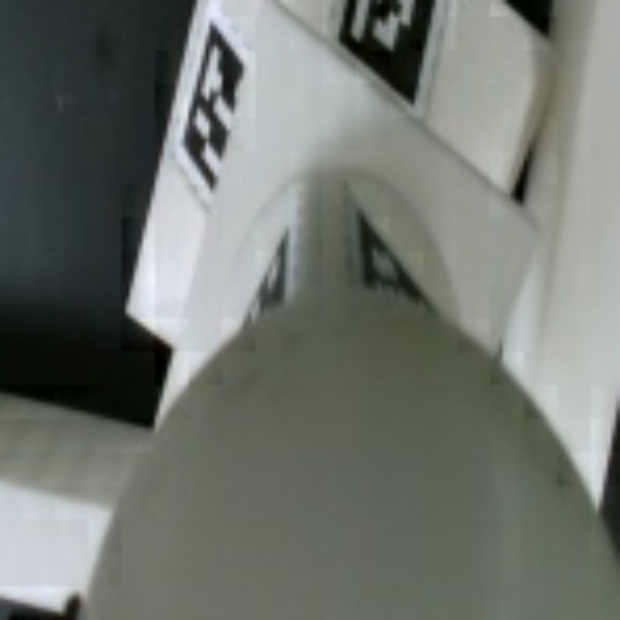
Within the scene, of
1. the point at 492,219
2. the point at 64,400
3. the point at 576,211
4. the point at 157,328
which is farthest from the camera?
the point at 64,400

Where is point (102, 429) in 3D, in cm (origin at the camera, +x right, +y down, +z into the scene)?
(-6.3, 2.0, 19.9)

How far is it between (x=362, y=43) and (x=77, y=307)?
9.7cm

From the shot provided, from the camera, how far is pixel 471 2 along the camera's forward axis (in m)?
0.162

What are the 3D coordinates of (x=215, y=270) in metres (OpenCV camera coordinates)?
(-0.021, -0.005, 0.147)

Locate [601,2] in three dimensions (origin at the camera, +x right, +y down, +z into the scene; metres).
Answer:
(0.065, -0.039, 0.151)

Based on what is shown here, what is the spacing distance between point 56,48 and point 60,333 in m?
0.048

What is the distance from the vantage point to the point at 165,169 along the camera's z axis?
0.177 metres

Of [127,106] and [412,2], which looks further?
[127,106]

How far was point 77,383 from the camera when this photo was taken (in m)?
0.202

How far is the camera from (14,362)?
0.202 meters

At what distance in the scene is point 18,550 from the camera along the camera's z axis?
0.179 meters

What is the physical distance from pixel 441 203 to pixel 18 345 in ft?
0.441

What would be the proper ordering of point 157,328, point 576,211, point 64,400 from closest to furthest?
point 576,211 → point 157,328 → point 64,400

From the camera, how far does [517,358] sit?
7.15 inches

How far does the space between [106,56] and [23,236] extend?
4.1 cm

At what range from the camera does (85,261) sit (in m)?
0.195

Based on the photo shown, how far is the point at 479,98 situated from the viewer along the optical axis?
0.541ft

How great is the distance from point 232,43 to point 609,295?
10.0 centimetres

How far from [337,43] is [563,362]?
0.237 feet

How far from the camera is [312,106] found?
0.139 meters

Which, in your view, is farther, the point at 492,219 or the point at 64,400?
the point at 64,400

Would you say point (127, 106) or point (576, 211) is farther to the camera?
point (127, 106)
